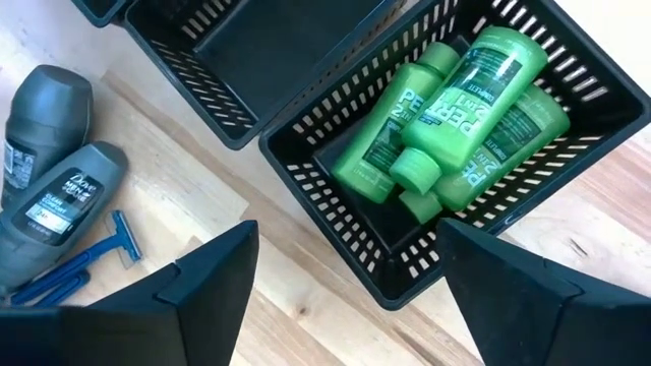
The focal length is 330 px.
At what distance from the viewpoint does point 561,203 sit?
198mm

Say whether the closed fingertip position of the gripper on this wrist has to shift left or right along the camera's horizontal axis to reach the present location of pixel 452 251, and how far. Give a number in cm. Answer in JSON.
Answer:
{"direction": "right", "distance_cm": 2.7}

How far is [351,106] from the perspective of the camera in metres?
0.203

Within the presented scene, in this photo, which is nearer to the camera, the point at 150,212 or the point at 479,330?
the point at 479,330

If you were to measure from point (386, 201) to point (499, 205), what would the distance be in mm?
67

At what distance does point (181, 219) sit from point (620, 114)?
0.863 ft

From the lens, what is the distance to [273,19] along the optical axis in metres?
0.232

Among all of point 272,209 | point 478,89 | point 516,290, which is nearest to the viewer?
point 516,290

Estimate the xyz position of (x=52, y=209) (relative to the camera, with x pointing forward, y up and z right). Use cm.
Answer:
(21.2, -1.7, -17.6)

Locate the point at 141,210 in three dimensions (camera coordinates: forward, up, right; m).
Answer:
(0.244, -0.021, -0.134)

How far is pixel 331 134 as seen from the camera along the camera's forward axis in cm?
21.8

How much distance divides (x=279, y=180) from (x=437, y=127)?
4.41 inches

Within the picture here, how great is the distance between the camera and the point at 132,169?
24.6 centimetres

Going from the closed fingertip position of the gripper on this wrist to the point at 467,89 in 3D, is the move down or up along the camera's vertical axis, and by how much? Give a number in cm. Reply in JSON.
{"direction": "up", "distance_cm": 6.4}

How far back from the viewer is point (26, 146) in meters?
0.216

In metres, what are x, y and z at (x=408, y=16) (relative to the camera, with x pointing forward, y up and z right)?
(0.163, 0.082, 0.042)

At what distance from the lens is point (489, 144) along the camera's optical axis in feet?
0.579

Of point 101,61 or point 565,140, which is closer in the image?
point 565,140

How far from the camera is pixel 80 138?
0.231m

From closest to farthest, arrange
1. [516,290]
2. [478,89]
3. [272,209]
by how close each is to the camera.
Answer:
[516,290] < [478,89] < [272,209]

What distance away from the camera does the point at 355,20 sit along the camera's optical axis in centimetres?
22.2

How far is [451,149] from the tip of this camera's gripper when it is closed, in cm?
7.8

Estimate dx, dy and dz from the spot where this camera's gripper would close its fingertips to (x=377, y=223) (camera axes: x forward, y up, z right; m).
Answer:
(0.104, -0.007, 0.024)

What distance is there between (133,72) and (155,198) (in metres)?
0.097

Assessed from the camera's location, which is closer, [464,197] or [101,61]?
[464,197]

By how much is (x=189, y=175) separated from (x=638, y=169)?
0.285 m

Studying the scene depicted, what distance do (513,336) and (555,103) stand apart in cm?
15.2
